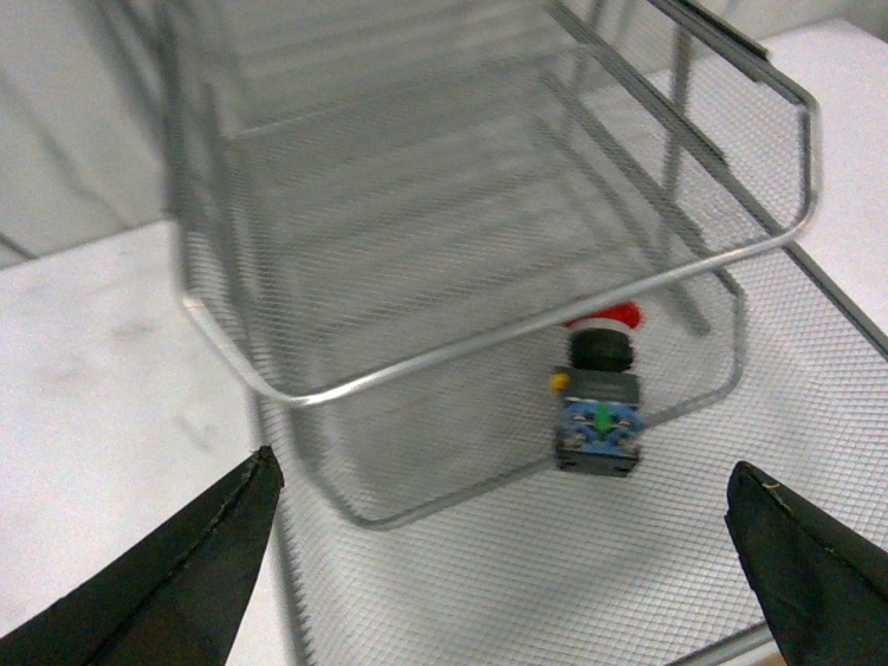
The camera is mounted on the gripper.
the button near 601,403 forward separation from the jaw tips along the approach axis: 5.6 inches
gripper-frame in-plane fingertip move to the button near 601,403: Right: 2.7 inches, down: 3.7 inches
